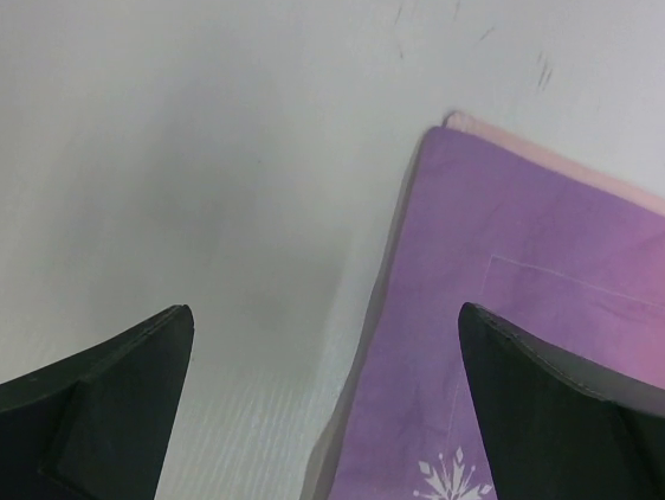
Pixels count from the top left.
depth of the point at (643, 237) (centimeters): 24.3
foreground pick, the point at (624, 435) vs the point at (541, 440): point at (624, 435)
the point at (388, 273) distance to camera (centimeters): 20.8
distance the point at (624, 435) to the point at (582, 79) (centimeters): 23.0
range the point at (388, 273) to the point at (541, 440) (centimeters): 12.0
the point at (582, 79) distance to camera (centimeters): 24.4
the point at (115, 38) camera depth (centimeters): 18.8
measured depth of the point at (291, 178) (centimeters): 20.1
